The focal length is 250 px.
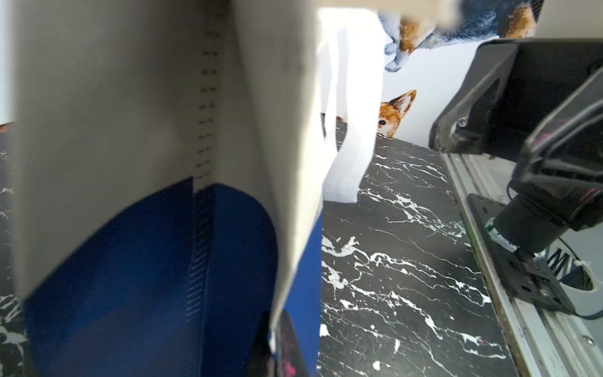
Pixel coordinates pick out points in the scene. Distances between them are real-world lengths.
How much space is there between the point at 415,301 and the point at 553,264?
25.6 centimetres

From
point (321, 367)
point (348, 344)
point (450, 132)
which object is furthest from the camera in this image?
point (348, 344)

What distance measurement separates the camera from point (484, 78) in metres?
0.15

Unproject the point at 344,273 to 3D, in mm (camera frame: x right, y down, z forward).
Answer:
(48, 91, 293)

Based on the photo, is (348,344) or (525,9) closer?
(348,344)

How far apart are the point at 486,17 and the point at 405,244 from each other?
0.47 m

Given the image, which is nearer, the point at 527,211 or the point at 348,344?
the point at 348,344

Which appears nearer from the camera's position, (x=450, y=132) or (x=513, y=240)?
(x=450, y=132)

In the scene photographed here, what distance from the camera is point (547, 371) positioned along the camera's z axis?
0.27 meters

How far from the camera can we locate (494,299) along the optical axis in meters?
0.33

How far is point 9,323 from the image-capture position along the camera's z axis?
0.17 meters

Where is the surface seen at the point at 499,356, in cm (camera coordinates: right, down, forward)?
(19.6, 15.7, 27.1)

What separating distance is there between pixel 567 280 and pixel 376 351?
32.5cm

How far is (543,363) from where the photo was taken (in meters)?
0.28

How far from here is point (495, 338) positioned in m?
0.28

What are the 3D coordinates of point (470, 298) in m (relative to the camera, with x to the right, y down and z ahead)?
(0.199, 0.123, 0.317)

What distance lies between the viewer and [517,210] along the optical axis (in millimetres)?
372

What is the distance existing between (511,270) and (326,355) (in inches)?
11.33

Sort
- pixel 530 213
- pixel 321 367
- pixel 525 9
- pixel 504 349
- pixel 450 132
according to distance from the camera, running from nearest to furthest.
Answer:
pixel 450 132 → pixel 321 367 → pixel 504 349 → pixel 530 213 → pixel 525 9

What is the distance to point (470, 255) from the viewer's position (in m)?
0.38

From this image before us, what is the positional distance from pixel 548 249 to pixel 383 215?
0.25 metres

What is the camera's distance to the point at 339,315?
0.25 meters

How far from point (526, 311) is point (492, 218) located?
136 mm
